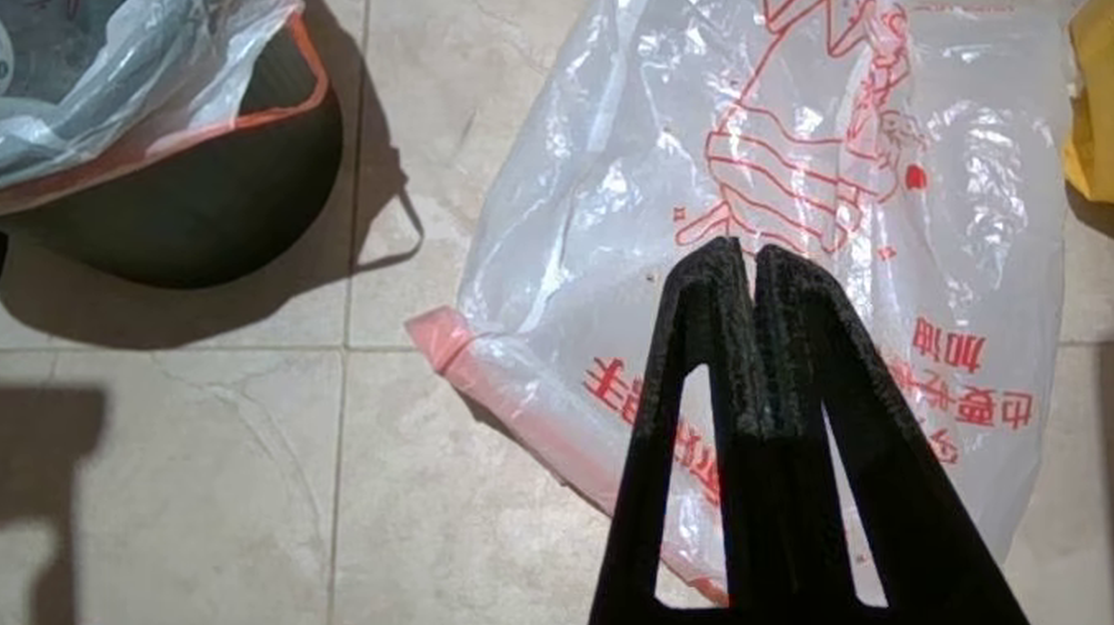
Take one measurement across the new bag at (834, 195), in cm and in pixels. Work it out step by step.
Actual span ≈ 32.7 cm
Opposite edges: (565, 46), (1059, 321)
Span in pixels = sqrt((1059 - 565)^2 + (321 - 46)^2) = 565 px
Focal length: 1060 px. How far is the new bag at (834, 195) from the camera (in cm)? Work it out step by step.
Distance from the camera = focal length * actual span / span in pixels = 1060 * 32.7 / 565 = 61.3 cm
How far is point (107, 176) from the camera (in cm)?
46.3
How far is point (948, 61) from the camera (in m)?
0.617
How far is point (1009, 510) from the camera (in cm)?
59.0
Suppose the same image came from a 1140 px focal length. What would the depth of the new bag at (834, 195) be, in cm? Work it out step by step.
Distance from the camera = focal length * actual span / span in pixels = 1140 * 32.7 / 565 = 66.0 cm
